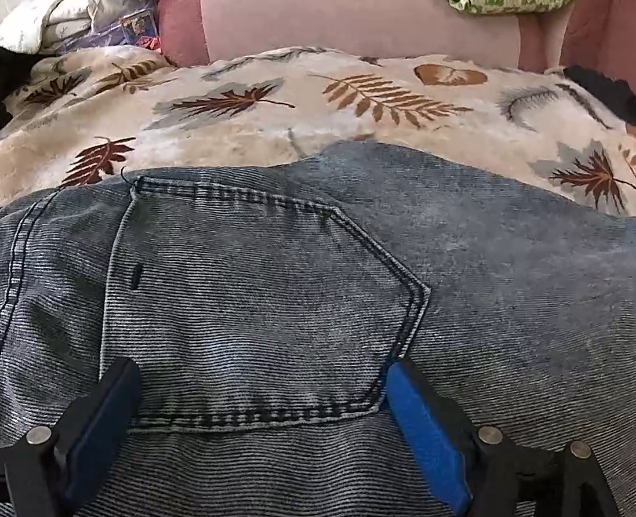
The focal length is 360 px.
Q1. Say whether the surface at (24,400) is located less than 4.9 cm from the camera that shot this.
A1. No.

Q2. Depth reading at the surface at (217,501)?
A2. 8.0 cm.

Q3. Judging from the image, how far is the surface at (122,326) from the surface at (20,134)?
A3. 31.3 cm.

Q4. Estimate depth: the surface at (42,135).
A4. 26.8 cm.

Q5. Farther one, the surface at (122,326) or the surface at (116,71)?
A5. The surface at (116,71).

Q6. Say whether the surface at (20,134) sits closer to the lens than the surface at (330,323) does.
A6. No.

